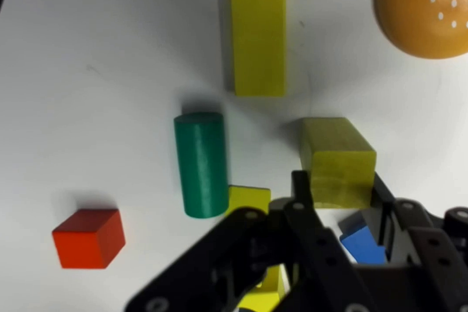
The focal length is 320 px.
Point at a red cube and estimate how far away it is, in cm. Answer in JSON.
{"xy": [86, 243], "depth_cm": 19.7}
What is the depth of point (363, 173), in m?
0.146
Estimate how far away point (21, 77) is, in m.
0.195
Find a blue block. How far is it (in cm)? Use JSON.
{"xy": [363, 245], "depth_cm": 20.9}
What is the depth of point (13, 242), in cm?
24.0
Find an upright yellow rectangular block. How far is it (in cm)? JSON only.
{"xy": [344, 173], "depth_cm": 14.6}
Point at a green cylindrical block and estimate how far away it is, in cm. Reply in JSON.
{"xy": [202, 166], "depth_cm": 17.4}
